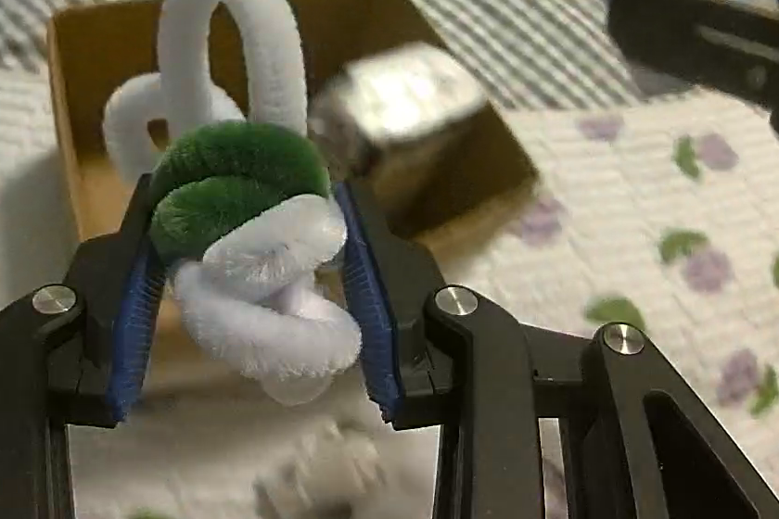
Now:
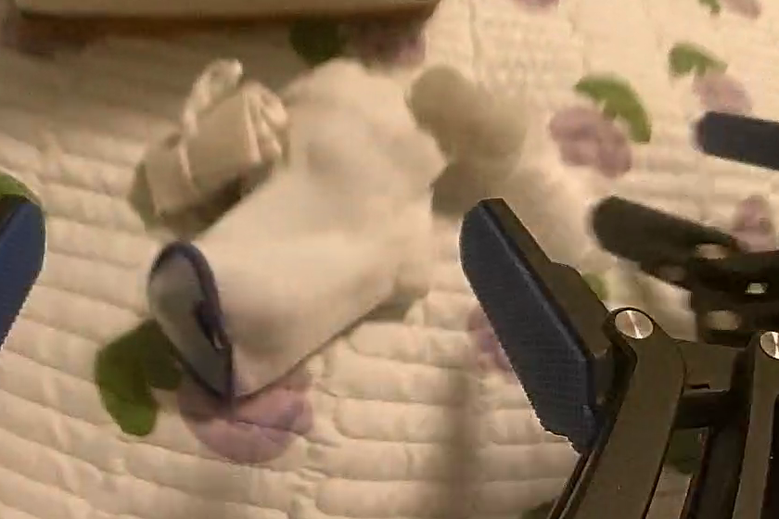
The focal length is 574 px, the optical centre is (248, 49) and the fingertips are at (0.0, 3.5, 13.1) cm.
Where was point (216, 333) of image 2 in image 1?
out of view
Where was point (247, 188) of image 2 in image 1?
[356, 505]
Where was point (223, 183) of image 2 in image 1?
[337, 505]
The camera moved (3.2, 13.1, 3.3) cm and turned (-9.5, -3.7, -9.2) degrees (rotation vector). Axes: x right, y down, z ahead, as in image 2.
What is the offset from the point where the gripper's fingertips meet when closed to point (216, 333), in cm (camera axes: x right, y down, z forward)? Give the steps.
Same point in image 1: out of view, so can't triangulate
Estimated depth ~ 15.0 cm
Right of the camera ~ -0.9 cm
Down from the camera ~ 8.1 cm
Offset = (right, down, depth) - fingertips = (-0.9, 8.1, 15.0) - (0.0, 3.5, 13.1) = (-0.9, 4.6, 1.9) cm
Between the fingers? no
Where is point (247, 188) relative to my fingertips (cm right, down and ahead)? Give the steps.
Same point in image 1: (356, 505)
Lens distortion: too large to triangulate
Estimated depth ~ 19.4 cm
Right of the camera = (x - centre x) * depth / focal length = (247 - 248) * 19.4 / 574 = 0.0 cm
Down from the camera = (y - centre y) * depth / focal length = (188 - 49) * 19.4 / 574 = 4.7 cm
Offset = (right, down, depth) - fingertips = (0.0, 4.7, 19.4) - (0.0, 3.5, 13.1) = (0.0, 1.2, 6.3) cm
Between the fingers? no
